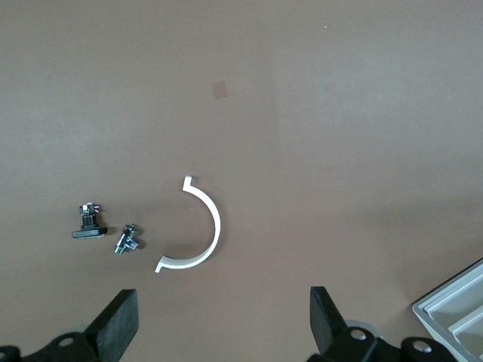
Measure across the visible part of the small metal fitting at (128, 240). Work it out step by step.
Real size ≈ 3.6 cm
Endpoints: (121, 237), (138, 245)
Size in the image = sqrt((138 - 121)^2 + (245 - 237)^2) = 19 px
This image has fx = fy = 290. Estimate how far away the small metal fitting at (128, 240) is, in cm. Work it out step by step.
Distance from the camera = focal length * real size / size in the image = 290 * 3.6 / 19 = 54.9 cm
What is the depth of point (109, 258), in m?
0.573
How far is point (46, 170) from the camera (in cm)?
55.0
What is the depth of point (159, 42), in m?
0.516
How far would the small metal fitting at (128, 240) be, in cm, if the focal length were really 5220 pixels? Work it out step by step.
Distance from the camera = focal length * real size / size in the image = 5220 * 3.6 / 19 = 989.1 cm
